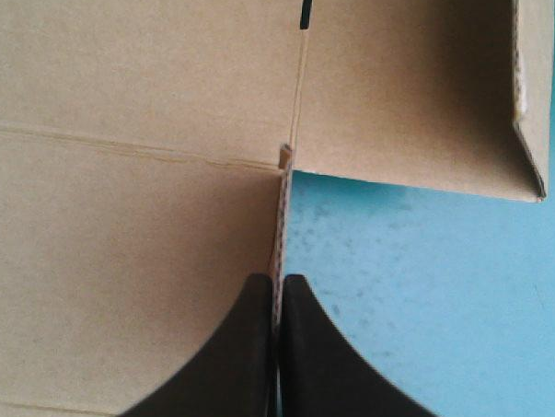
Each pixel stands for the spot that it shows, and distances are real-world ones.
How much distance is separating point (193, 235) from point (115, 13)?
0.108 metres

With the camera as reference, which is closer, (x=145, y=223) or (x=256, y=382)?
(x=256, y=382)

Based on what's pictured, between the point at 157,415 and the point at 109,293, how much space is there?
140 millimetres

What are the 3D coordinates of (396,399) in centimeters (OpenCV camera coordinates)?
(1.8, 2.8, 6.9)

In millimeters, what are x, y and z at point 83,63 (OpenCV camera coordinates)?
(-86, -64, 200)

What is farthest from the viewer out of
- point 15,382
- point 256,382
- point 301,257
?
point 301,257

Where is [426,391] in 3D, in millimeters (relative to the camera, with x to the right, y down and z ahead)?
(75, 92, 237)

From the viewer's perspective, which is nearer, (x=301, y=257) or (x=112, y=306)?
(x=112, y=306)

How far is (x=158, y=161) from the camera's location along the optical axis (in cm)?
20.0

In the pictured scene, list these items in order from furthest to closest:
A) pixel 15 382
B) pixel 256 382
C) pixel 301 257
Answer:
pixel 301 257 > pixel 15 382 > pixel 256 382

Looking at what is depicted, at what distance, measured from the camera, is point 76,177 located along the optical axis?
19.4 cm

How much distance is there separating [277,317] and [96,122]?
0.137 meters

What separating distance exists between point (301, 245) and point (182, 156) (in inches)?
2.82

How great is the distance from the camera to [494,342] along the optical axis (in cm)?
24.8

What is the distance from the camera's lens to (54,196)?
19.2cm

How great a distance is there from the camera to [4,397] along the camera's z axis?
0.183 m

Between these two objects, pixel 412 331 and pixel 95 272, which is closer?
pixel 95 272

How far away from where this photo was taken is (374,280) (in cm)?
23.3

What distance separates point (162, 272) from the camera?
0.194 metres

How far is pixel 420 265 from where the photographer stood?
240 millimetres

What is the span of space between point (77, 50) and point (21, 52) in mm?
23

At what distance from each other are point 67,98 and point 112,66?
0.079 ft

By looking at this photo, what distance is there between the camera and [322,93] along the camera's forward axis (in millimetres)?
217
